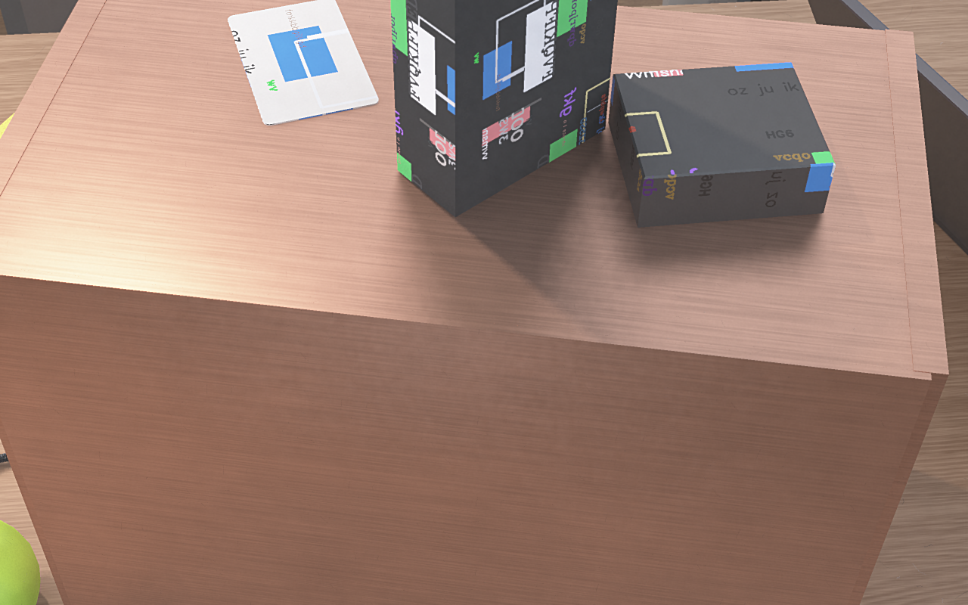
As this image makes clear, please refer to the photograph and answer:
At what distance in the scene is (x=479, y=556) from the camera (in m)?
0.685

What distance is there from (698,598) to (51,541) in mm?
326

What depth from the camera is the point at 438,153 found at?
1.945ft

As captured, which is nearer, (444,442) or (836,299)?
(836,299)

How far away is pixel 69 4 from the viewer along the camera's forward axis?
2.631 metres

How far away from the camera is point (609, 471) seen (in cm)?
62.3

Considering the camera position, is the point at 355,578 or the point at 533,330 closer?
the point at 533,330

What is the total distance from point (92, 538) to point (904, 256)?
0.416 meters

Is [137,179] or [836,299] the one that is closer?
[836,299]

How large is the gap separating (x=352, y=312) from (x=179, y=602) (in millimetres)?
265

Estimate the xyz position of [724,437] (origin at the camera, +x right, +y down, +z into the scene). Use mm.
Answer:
(100, 56, 595)

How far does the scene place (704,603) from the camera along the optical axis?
2.256ft

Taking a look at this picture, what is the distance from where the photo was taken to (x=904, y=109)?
66.2 centimetres

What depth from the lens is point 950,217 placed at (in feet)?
3.341

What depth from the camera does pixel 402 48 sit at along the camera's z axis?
1.882ft

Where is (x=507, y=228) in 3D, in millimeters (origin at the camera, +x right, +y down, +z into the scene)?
(10, -31, 606)

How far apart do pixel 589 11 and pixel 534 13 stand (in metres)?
0.034
